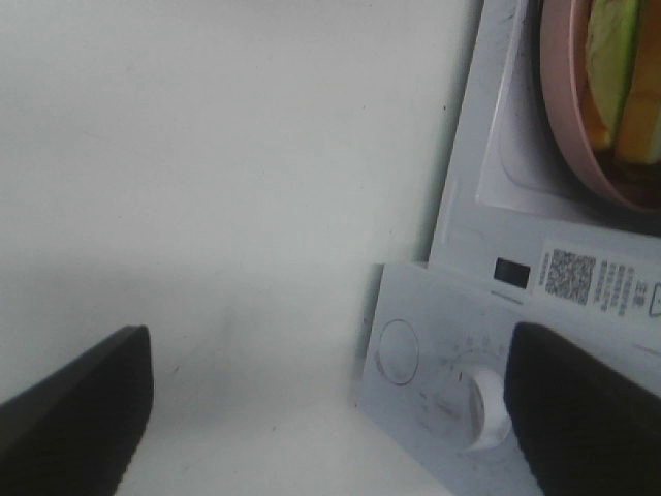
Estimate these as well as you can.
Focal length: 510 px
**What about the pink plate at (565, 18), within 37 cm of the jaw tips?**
Yes

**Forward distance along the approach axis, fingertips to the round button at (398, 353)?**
It's 15.3 cm.

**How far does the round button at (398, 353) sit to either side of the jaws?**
Best guess: 4.3 cm to the right.

